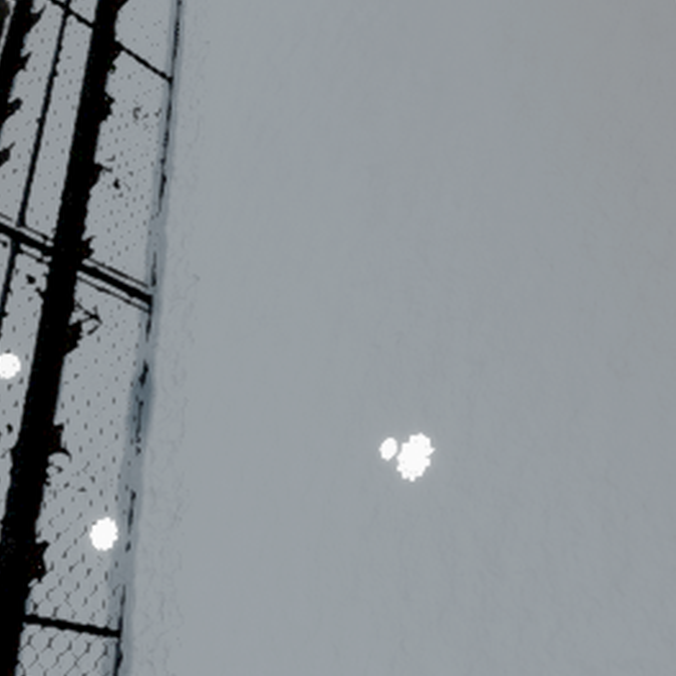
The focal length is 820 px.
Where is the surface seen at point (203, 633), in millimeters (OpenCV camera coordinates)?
(-651, 1383, 4001)

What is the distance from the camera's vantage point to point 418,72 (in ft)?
16.2

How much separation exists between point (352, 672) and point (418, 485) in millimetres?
784

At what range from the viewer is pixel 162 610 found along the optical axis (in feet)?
13.9

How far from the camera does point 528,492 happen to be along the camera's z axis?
3346mm

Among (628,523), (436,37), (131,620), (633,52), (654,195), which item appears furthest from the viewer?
(436,37)

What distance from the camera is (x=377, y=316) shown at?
4.11 meters

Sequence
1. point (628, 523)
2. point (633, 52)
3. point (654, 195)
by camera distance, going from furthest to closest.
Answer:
1. point (633, 52)
2. point (654, 195)
3. point (628, 523)

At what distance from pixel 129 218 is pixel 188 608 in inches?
115

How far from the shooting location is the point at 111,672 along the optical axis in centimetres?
425

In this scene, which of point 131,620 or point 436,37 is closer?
point 131,620

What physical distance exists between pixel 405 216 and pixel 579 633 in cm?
217

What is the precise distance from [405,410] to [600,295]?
983 mm

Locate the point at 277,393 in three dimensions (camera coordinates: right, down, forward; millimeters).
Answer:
(-324, 269, 4294)

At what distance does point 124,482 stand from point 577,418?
8.57 ft

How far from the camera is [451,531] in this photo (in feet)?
11.2

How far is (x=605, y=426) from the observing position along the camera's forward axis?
10.9 feet

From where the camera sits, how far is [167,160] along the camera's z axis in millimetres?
5913

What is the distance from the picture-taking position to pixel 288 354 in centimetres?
437

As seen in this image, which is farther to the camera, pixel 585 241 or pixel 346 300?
pixel 346 300

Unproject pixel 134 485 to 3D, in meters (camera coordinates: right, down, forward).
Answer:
(-1.17, 0.82, 4.70)

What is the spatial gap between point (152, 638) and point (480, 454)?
6.38ft
